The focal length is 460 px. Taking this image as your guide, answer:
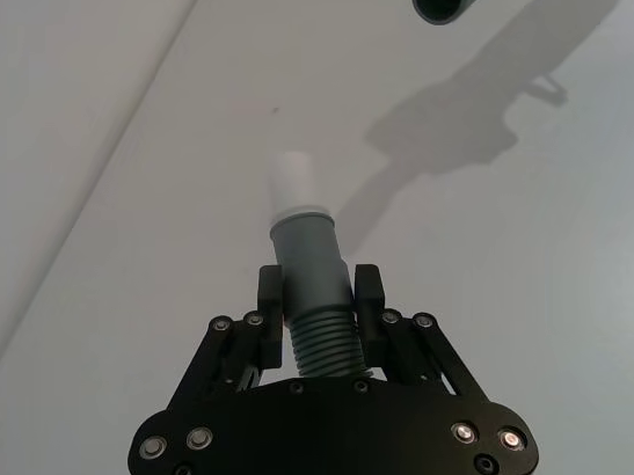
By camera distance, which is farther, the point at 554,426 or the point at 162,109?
the point at 162,109

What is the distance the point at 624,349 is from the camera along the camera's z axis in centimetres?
22.7

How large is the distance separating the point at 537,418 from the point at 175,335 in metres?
0.215

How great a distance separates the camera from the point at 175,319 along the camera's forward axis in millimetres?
306

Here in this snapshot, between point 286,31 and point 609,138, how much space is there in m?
0.279

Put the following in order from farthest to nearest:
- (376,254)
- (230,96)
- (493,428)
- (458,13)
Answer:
(230,96)
(376,254)
(458,13)
(493,428)

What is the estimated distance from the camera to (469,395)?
116 mm

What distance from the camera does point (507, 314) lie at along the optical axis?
25.1cm

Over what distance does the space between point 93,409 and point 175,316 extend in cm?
7.4

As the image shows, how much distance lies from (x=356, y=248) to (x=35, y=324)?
238mm

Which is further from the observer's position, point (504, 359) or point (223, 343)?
point (504, 359)

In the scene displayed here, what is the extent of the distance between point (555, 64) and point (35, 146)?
0.397 metres

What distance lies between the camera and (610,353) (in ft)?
0.747

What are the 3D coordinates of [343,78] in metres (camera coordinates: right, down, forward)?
(0.021, -0.129, 0.367)

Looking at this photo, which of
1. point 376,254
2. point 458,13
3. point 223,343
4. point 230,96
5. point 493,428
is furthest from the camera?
point 230,96

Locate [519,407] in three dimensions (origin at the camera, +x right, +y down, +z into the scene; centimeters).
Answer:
(10.1, 8.4, 23.0)

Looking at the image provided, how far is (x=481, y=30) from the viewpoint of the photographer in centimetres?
36.0

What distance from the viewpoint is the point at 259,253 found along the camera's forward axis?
0.316 m

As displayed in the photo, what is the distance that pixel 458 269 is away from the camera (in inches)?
10.60

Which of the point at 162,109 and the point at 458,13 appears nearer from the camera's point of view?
the point at 458,13

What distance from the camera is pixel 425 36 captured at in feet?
1.214

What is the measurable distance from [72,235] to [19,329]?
0.267ft

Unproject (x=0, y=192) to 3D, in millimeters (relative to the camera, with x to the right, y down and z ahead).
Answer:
(-236, -33, 329)
